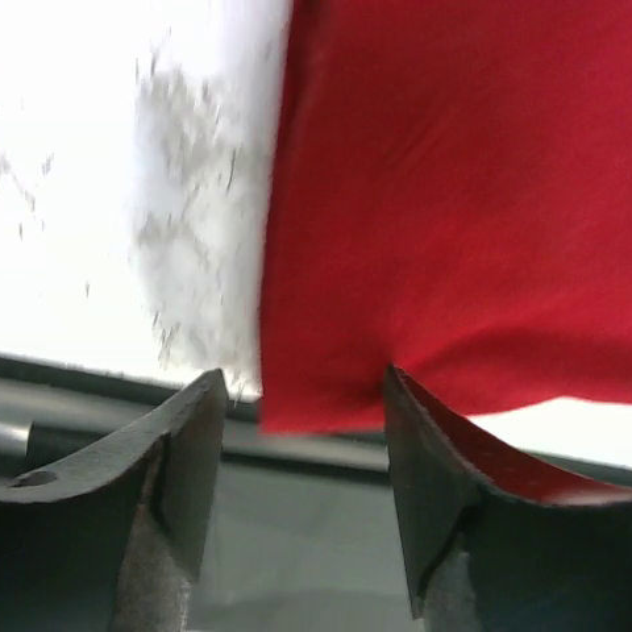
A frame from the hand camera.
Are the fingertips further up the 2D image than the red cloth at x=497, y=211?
no
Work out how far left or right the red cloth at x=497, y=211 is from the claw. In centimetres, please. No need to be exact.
5 centimeters to the right
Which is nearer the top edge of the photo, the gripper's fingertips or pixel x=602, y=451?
the gripper's fingertips
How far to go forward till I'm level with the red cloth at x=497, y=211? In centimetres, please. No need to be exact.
2 centimeters
